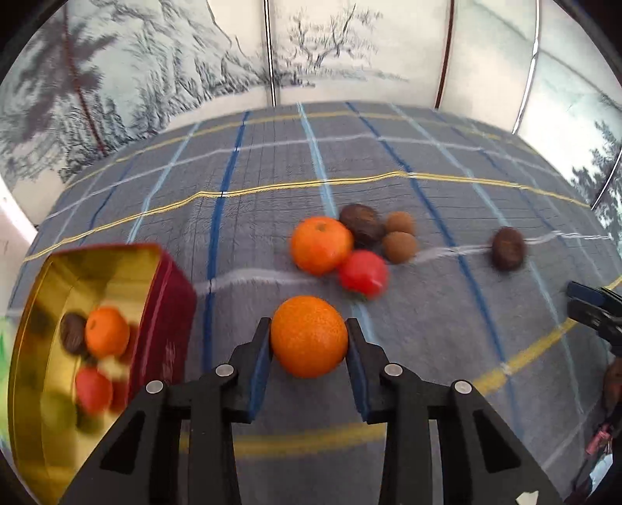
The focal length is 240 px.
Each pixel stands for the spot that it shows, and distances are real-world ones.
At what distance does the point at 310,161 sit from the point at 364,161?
0.066 metres

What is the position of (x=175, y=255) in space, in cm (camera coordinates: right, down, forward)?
(-11.4, -0.7, 18.2)

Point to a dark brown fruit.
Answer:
(362, 225)

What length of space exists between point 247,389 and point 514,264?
8.62 inches

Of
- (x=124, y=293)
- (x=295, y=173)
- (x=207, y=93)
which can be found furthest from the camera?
(x=207, y=93)

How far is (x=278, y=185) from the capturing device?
23.4 cm

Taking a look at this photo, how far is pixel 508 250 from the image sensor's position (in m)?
0.155

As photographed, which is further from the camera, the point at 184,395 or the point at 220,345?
the point at 220,345

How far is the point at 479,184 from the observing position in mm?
248

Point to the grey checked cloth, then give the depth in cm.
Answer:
(447, 311), 14.8 cm

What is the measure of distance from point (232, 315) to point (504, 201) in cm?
34.1

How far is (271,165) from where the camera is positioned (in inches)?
10.18

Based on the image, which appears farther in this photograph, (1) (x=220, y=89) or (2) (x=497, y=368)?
(1) (x=220, y=89)

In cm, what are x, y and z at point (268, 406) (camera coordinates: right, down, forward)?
(-2.3, 8.1, 11.7)

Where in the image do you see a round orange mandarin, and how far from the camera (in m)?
(309, 336), 0.093 m

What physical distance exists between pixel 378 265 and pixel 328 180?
0.131 meters

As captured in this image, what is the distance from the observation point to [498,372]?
117 millimetres

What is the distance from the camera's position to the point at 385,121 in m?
0.355

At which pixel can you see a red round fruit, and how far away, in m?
[364, 275], 0.141 m

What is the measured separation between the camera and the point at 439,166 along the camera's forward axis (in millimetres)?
267

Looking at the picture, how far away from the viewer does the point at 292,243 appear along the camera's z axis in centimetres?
15.9
